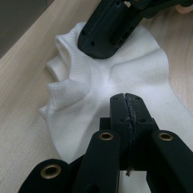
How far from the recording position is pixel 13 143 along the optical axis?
0.107 m

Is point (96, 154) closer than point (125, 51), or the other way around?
point (96, 154)

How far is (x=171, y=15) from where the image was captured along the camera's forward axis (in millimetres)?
160

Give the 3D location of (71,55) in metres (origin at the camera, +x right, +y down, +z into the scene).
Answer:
(-0.013, -0.022, 0.096)

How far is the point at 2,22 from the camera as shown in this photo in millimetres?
114

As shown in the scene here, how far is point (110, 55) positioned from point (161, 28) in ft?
0.249

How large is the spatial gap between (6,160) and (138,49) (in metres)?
0.104

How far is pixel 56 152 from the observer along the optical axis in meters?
0.092

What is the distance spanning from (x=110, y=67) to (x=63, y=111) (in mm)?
42

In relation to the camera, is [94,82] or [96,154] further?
[94,82]

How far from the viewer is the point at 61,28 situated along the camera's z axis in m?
0.145

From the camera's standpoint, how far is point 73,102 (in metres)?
0.092

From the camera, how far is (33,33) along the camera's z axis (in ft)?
0.463

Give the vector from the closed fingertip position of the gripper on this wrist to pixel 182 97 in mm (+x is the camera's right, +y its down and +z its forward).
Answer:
(46, -7, 12)

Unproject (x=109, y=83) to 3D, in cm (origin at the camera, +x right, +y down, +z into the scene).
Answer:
(0.8, -0.8, 10.7)

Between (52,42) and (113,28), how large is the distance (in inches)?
2.14

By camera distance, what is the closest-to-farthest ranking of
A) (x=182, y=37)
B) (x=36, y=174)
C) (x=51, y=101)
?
(x=36, y=174) < (x=51, y=101) < (x=182, y=37)

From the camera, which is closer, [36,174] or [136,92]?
[36,174]

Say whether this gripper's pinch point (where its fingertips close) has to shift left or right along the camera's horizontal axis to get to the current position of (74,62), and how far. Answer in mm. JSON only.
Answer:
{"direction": "left", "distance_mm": 30}

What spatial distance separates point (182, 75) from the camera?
134 millimetres

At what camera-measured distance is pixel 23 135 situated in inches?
4.31

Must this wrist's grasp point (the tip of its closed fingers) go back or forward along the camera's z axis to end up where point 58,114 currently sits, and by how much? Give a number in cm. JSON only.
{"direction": "back", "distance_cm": 2.0}

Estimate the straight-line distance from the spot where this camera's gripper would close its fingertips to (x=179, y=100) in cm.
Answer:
3.8

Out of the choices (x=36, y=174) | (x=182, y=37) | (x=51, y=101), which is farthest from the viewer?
(x=182, y=37)

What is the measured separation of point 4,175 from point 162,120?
95 mm

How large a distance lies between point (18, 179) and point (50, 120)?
3.9 cm

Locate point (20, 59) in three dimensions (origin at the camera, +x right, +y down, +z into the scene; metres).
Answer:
(-0.055, -0.027, 0.131)
